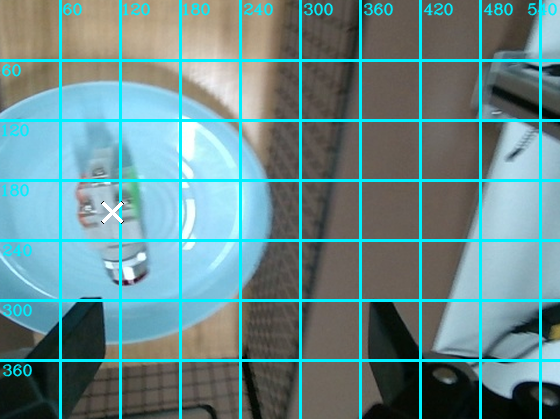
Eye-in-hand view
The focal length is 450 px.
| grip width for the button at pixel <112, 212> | 3.5 cm |
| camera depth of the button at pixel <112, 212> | 26.7 cm |
